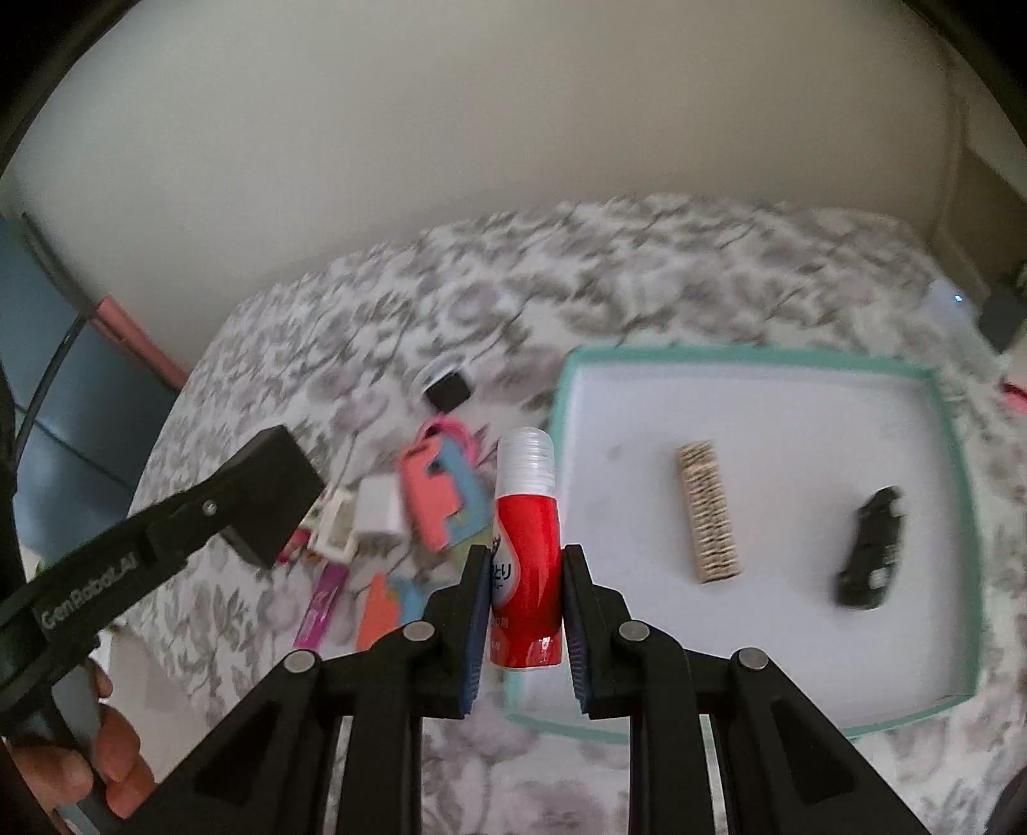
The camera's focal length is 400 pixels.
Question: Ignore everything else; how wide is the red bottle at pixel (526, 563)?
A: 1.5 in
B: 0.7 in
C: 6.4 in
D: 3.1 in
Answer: B

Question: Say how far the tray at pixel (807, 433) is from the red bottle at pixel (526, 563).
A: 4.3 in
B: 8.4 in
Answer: B

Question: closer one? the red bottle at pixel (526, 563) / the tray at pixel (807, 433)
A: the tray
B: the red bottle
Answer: B

